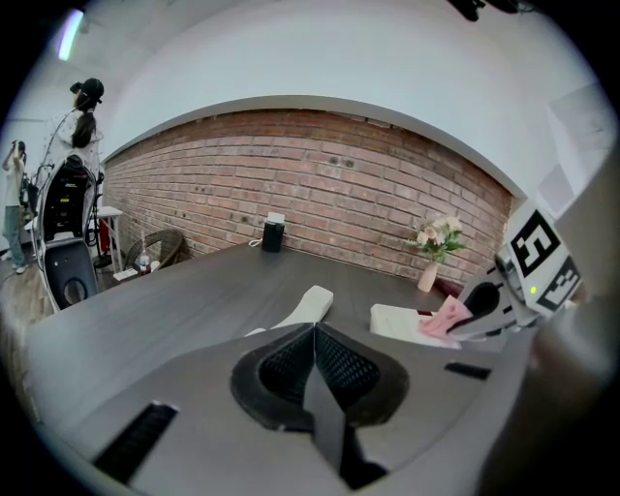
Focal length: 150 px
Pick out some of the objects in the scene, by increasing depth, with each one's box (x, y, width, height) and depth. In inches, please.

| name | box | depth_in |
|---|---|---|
| white plastic object | [246, 286, 87, 50] | 9.8 |
| flower bouquet | [405, 216, 59, 76] | 16.6 |
| pink flower vase | [418, 263, 20, 30] | 20.1 |
| black cup | [262, 222, 22, 31] | 22.2 |
| white plastic object | [266, 212, 19, 12] | 22.2 |

